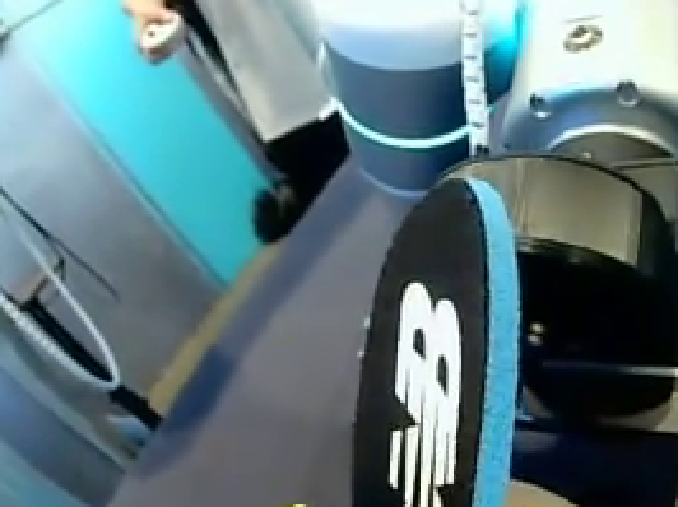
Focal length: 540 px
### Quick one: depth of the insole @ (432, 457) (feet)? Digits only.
0.3

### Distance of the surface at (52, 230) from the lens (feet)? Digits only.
6.8

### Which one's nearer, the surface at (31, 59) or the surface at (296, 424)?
surface at (296, 424)

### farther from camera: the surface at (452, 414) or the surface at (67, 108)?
surface at (67, 108)

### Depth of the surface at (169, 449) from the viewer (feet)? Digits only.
1.4

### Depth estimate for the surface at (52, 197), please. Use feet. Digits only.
6.9

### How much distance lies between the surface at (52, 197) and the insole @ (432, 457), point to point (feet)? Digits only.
7.9

